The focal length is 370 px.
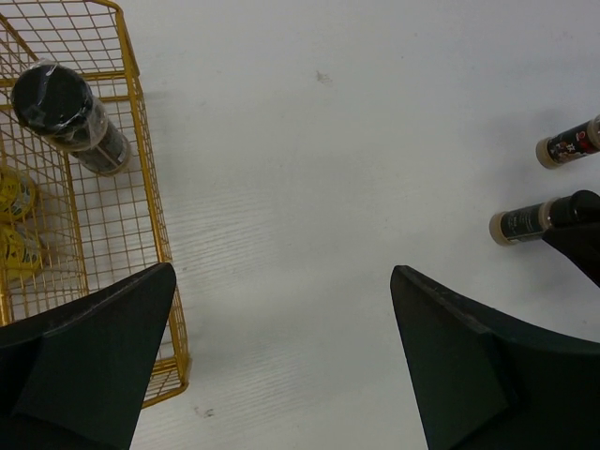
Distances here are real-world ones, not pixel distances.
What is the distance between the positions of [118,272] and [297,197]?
7.17 inches

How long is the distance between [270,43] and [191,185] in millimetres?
180

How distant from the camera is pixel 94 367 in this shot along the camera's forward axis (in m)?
0.091

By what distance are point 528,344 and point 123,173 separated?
1.139 feet

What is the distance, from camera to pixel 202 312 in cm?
33.6

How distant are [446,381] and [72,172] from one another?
0.349 metres

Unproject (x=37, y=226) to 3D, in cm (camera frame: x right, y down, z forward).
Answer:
(-22.6, -0.4, 31.5)

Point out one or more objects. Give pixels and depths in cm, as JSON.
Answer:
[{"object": "rack jar", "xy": [70, 112], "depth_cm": 20.3}, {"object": "gripped jar", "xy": [520, 224], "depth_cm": 38.0}, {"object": "free jar", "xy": [567, 141], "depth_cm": 41.5}]

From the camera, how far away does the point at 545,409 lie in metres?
0.060

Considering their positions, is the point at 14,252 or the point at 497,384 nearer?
the point at 497,384

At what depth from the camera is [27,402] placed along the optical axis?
0.069m

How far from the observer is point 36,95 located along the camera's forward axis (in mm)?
198

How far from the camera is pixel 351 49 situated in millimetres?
417

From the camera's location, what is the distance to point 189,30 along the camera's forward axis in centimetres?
37.7

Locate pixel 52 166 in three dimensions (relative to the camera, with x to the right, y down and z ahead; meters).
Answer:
(-0.217, -0.057, 0.322)

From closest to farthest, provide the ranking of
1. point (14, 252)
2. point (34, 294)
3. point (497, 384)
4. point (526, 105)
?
point (497, 384) < point (14, 252) < point (34, 294) < point (526, 105)

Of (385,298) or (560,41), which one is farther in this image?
(560,41)

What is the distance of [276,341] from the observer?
34.7cm
